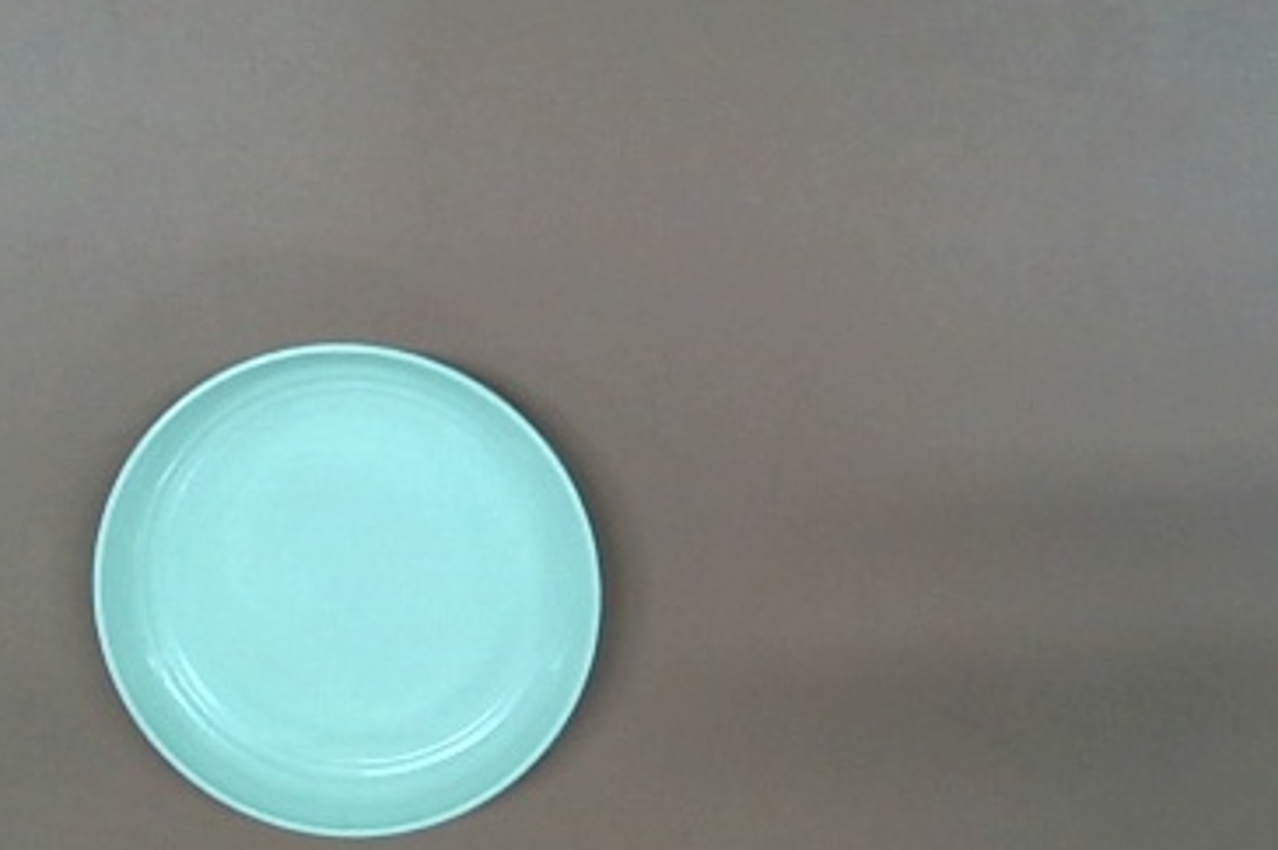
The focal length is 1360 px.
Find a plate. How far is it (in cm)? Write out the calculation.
Location: (348, 568)
Edge pixels: (96, 589), (600, 589)
Apparent size = 600 - 96 = 504 px
Actual size ~ 19.9 cm
Distance = focal length * actual size / apparent size = 1360 * 19.9 / 504 = 53.7 cm
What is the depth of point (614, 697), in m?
0.56
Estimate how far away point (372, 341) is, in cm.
53.9
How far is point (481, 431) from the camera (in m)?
0.53
